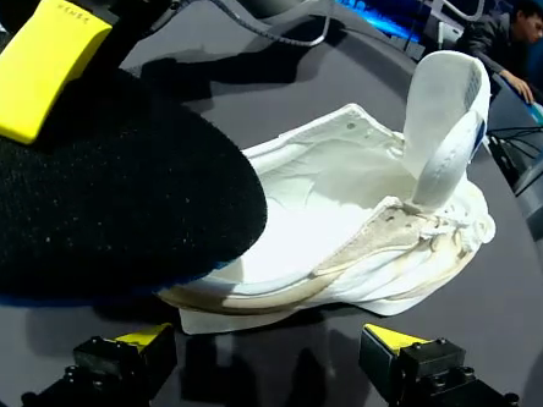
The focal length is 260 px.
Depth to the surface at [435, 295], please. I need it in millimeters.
Looks like 186 millimetres.

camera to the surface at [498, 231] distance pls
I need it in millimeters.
The depth is 228 millimetres.

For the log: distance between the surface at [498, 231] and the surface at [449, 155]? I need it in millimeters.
They're about 277 millimetres apart.

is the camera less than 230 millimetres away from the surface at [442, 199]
Yes.

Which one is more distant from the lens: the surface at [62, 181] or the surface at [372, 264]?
The surface at [372, 264] is deeper.

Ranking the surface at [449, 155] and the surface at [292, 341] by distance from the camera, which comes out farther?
The surface at [292, 341] is farther.

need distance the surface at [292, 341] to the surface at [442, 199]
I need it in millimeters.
Roughly 137 millimetres.

